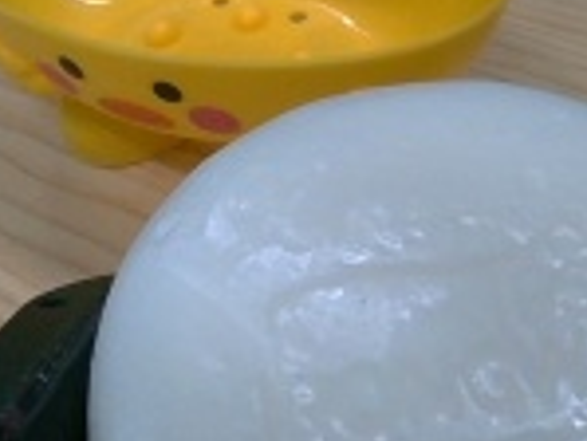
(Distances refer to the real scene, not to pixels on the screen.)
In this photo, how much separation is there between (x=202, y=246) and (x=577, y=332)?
33 millimetres

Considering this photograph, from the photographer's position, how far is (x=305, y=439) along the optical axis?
0.221ft

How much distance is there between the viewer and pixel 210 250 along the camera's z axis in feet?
0.252

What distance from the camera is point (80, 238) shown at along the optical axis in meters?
0.207

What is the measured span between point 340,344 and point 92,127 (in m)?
0.152

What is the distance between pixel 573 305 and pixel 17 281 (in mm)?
157

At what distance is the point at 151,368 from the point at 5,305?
0.444ft

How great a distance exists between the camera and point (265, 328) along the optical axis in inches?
2.83

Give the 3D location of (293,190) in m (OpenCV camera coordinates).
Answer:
(0.000, -0.003, 0.079)

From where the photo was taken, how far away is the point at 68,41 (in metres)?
0.159

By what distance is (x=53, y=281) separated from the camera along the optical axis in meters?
0.200

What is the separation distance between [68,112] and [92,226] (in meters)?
0.028

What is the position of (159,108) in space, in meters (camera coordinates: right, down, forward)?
(-0.025, -0.021, 0.165)

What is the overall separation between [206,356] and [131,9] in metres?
0.157

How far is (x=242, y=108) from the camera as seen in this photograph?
0.158 metres

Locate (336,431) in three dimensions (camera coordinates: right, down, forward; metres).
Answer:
(0.004, 0.017, 0.067)

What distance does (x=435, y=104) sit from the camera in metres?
0.085

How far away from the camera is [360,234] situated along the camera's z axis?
0.075 m
